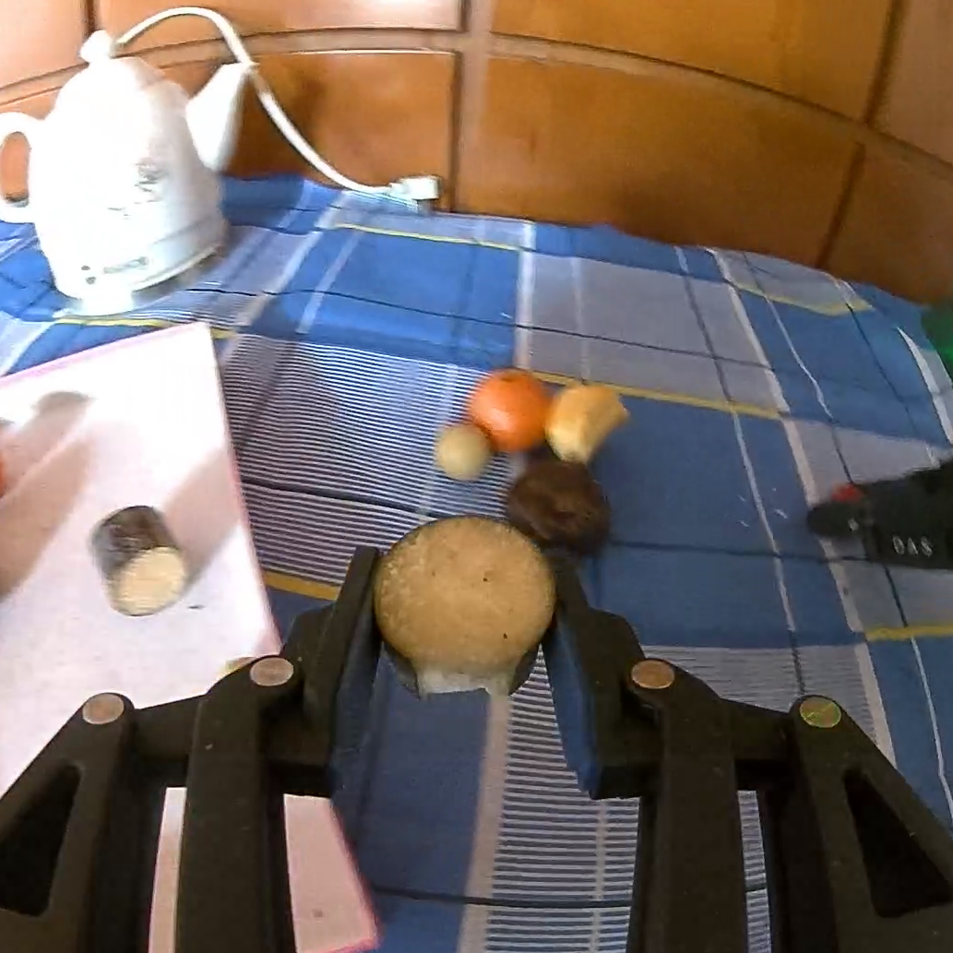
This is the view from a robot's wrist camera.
From this vantage point, how far off is the white ceramic kettle? Roughly 29 cm.
How wide does the hand have to open to take the small orange fruit at x=511, y=402? Roughly 4 cm.
How far would I have to move to get from the small orange fruit at x=511, y=402 to the blue checked cloth at x=773, y=382 in a straight line? Roughly 20 cm.
